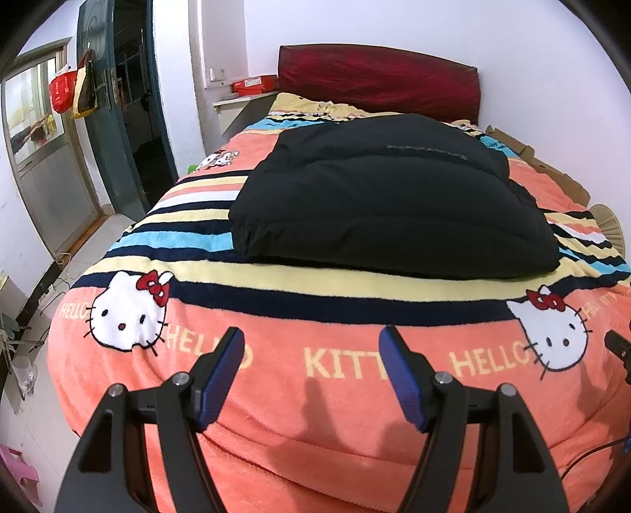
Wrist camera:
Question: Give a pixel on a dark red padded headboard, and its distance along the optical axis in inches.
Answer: <379, 83>, 48 in

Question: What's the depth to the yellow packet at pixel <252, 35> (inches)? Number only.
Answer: no yellow packet in this image

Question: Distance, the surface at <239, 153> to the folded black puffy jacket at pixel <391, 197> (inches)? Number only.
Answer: 26

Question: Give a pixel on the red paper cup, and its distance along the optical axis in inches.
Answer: not in view

